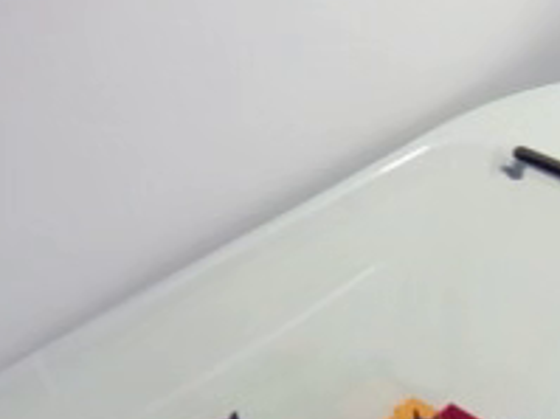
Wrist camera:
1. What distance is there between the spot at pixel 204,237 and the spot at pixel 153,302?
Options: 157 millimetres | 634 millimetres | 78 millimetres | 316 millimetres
78 millimetres
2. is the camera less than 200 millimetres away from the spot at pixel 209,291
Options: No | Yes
No
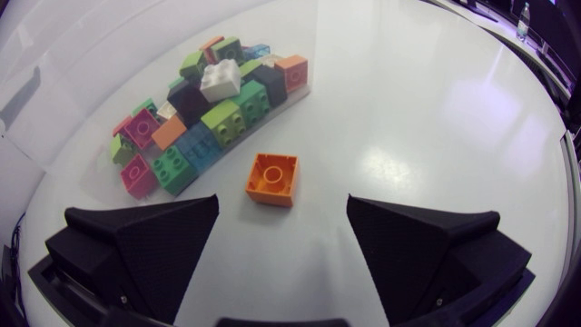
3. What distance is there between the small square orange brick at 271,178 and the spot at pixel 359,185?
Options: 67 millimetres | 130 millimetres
67 millimetres
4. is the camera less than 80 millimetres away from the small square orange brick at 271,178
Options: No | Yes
No
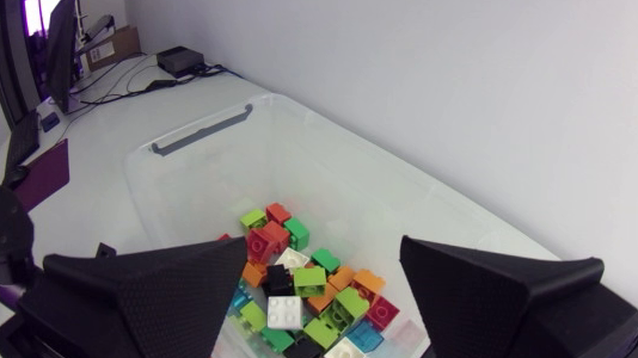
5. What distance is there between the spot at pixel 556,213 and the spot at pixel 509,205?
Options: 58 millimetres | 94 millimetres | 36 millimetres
94 millimetres
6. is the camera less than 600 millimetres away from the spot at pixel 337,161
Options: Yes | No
Yes
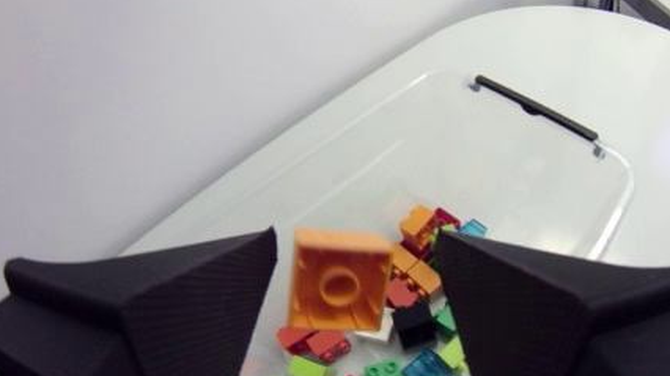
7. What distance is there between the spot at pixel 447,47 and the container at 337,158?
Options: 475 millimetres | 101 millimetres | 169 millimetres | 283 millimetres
475 millimetres
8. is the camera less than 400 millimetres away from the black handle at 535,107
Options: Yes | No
Yes
